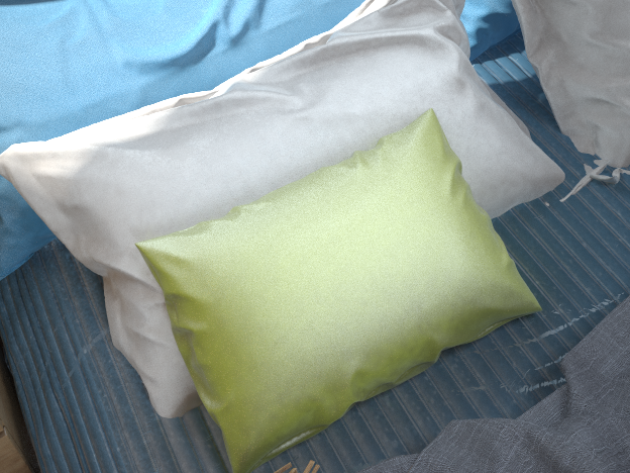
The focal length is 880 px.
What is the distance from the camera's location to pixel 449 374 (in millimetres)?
1274

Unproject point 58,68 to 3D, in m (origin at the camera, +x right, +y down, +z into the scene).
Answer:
(-0.39, -0.25, 1.32)

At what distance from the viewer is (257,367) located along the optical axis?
1.16 m

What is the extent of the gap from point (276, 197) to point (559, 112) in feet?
1.84

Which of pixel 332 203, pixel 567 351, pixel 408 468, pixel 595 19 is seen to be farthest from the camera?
pixel 595 19

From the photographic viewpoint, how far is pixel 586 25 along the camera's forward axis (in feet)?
4.62

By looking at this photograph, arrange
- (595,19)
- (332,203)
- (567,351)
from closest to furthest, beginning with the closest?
(332,203)
(567,351)
(595,19)

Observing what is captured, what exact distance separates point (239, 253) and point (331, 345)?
0.16 m

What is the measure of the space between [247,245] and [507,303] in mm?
365

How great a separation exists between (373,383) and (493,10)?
739 millimetres

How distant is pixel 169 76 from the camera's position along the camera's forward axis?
1364 millimetres

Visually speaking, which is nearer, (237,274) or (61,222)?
(237,274)

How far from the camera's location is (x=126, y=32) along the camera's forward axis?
1.36m

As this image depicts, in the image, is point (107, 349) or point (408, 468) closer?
point (408, 468)

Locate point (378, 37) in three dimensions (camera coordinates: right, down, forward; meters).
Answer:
(0.10, -0.30, 1.32)

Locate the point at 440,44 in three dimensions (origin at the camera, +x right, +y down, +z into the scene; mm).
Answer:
(195, -291, 1334)

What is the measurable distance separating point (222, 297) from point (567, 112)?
2.27 feet

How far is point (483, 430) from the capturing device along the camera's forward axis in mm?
1121

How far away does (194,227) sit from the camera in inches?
48.5

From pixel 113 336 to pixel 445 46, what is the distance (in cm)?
65

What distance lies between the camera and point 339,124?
4.20ft

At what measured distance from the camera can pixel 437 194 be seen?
123cm

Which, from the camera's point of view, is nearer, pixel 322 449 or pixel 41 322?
pixel 322 449
